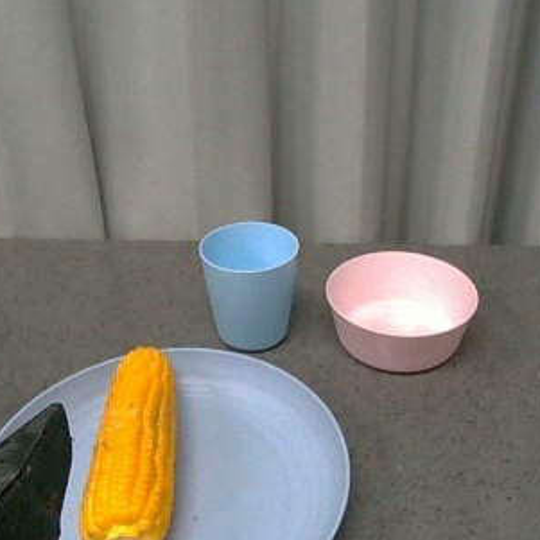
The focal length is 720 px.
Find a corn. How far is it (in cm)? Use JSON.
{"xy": [130, 496], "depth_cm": 38.1}
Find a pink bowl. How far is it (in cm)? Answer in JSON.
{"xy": [404, 307], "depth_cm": 61.3}
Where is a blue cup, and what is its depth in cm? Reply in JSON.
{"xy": [248, 257], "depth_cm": 58.8}
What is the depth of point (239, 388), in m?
0.51
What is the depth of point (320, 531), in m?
0.40
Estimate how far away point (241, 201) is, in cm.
71.5
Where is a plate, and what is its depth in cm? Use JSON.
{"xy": [264, 463], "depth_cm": 46.1}
